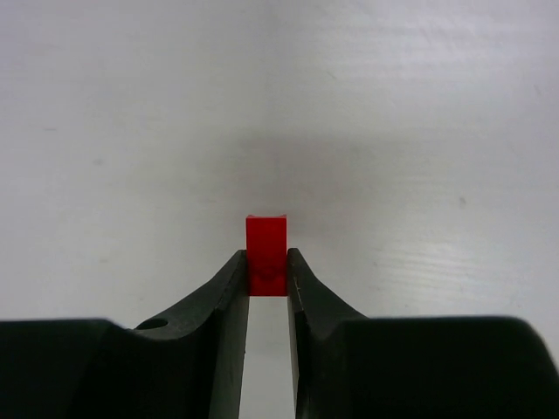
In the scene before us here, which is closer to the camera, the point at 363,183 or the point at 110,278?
the point at 363,183

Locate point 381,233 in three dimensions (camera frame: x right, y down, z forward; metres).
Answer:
(0.052, 0.011, 0.181)

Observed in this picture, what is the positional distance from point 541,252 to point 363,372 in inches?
7.08

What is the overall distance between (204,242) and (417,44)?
0.491ft

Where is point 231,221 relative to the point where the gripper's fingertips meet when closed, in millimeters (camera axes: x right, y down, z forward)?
(-23, -14, 47)

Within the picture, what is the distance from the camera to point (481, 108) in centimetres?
15.6

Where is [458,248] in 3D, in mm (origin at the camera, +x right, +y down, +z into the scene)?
(90, 18, 175)

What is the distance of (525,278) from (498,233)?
0.091 feet

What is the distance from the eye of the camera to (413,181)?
0.171 m

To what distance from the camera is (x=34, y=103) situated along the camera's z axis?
0.202 m

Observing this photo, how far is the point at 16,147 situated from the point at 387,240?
0.230 metres

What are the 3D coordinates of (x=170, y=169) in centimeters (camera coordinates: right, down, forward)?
(-6.3, -2.4, 19.6)

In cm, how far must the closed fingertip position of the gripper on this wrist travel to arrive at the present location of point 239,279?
3.4

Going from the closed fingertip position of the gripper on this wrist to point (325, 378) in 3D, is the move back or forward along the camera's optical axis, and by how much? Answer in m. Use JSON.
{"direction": "back", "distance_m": 0.096}

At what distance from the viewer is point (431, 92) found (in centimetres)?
15.8

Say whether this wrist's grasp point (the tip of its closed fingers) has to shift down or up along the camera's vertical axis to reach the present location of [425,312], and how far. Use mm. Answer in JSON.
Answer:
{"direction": "down", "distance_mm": 35}

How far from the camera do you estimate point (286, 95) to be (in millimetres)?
172

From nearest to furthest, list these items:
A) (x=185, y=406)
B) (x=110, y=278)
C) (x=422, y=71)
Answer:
(x=185, y=406) < (x=422, y=71) < (x=110, y=278)

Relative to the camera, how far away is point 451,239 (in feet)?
0.572

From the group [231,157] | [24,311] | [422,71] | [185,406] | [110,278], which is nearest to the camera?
[185,406]

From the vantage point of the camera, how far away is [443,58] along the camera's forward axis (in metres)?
0.154

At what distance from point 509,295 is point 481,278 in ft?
0.054

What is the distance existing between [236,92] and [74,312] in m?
0.190

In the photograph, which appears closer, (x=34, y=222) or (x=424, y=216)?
(x=424, y=216)

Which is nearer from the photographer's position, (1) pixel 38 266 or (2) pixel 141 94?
(2) pixel 141 94

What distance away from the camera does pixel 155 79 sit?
184mm

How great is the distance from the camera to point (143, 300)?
224 millimetres
